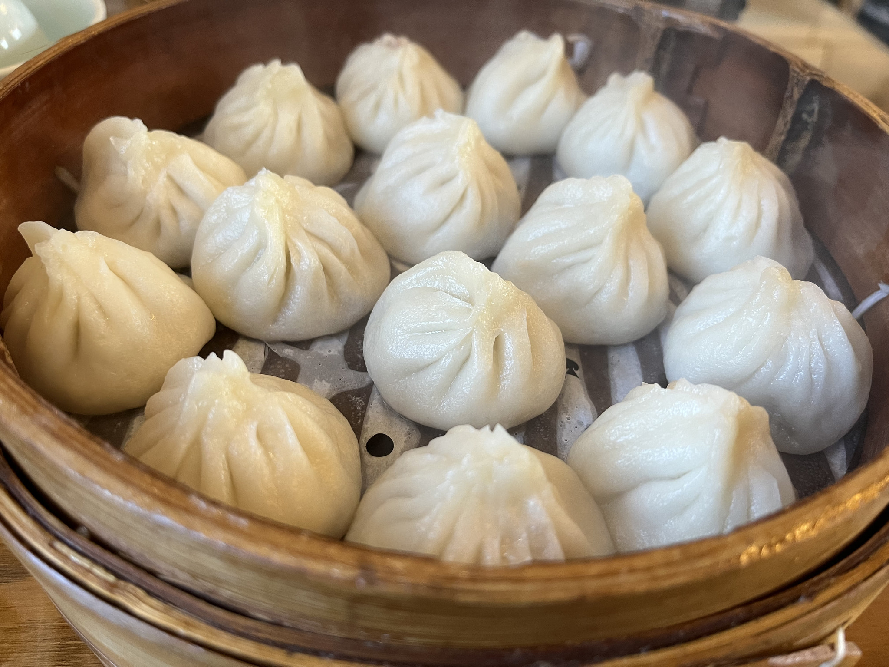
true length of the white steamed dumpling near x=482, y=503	4.6 cm
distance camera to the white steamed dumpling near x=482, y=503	16.7 cm
